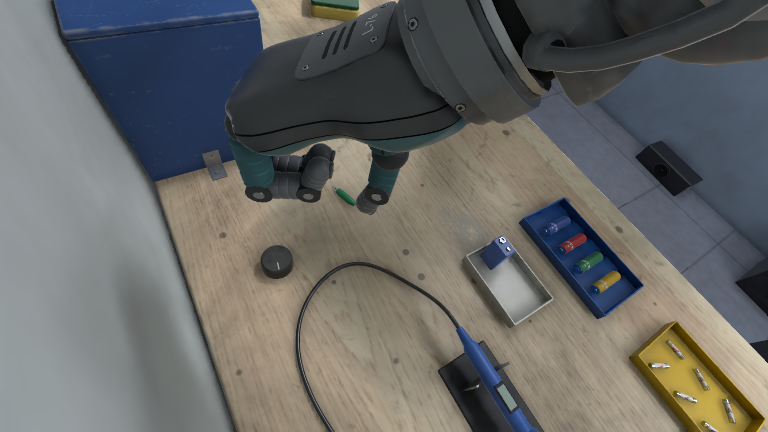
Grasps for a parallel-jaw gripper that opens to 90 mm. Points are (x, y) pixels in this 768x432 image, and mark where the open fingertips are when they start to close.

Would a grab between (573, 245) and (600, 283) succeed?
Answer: No

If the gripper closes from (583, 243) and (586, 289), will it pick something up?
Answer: No

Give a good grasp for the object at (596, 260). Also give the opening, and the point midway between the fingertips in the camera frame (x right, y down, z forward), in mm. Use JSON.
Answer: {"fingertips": [[576, 254], [593, 274]], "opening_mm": 35, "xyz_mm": [287, 69, 496]}

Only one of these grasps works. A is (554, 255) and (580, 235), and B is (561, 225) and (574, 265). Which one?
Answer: A

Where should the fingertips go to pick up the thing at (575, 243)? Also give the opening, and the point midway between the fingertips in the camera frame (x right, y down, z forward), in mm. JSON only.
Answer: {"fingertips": [[560, 236], [577, 255]], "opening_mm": 35, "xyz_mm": [271, 44, 509]}

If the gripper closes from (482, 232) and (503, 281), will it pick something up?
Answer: Yes

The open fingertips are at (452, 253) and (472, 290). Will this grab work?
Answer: No

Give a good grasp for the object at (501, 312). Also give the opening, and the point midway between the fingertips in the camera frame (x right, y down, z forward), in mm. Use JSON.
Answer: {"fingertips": [[477, 266], [518, 257]], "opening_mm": 64, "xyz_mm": [149, 60, 453]}

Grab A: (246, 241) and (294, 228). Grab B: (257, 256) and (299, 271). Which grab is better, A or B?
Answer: B

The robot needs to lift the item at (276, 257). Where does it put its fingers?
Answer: [[250, 269], [301, 259]]

